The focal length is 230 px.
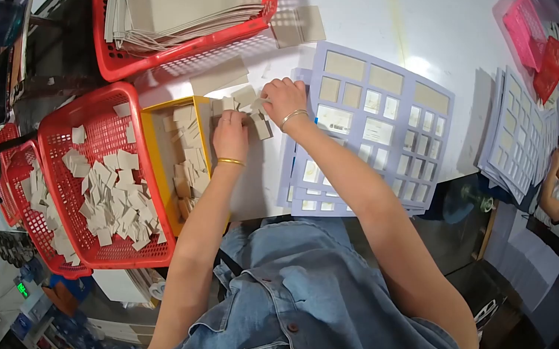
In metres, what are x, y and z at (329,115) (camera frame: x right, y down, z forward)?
(0.116, -0.134, 0.504)

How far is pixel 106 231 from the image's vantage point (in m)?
0.528

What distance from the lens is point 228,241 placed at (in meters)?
0.641

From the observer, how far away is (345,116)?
1.655 ft

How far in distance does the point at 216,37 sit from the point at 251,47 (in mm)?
185

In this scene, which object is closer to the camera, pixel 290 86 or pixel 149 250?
pixel 290 86

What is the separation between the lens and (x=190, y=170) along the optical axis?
551 millimetres

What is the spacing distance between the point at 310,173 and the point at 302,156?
0.044m

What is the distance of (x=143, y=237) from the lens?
55.2cm

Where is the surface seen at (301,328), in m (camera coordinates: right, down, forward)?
(0.029, 0.177, 0.218)

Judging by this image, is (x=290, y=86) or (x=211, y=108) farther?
(x=211, y=108)

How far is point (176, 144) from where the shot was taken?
539mm

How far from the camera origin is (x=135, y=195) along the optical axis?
535mm

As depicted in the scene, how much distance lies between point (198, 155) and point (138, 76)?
0.287 metres

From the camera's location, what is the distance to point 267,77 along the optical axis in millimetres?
507

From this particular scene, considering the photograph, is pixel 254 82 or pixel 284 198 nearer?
pixel 254 82

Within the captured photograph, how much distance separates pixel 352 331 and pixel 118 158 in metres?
0.654

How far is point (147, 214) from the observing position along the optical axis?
0.554 m

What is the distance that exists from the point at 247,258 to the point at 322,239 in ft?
0.544

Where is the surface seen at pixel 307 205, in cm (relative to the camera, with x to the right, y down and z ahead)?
(7.4, 8.0, 58.6)

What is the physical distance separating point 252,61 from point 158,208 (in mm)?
405
